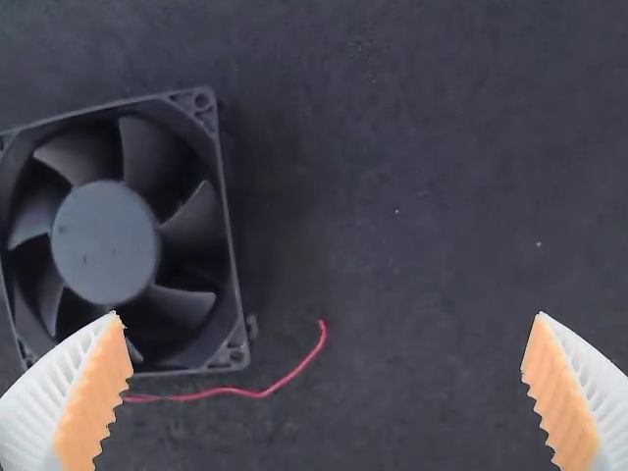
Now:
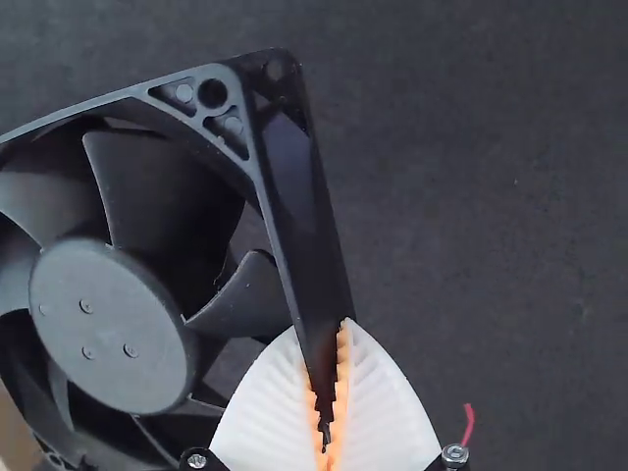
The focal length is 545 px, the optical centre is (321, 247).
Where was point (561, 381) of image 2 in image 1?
[422, 447]
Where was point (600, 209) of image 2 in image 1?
[495, 259]
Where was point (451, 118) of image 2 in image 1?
[331, 126]
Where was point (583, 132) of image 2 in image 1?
[490, 167]
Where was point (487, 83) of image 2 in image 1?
[383, 92]
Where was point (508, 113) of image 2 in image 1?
[402, 130]
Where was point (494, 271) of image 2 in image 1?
[353, 313]
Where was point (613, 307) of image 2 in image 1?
[495, 373]
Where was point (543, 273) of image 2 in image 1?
[413, 323]
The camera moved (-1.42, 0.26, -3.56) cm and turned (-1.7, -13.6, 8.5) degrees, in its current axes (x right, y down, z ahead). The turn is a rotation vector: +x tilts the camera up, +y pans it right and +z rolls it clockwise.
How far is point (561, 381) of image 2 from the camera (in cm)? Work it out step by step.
Match in image 1: (422, 447)
Lens distortion: too large to triangulate
Estimated depth ≈ 23.6 cm
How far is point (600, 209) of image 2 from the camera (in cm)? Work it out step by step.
Match in image 1: (495, 259)
Lens distortion: too large to triangulate
Estimated depth ≈ 21.4 cm
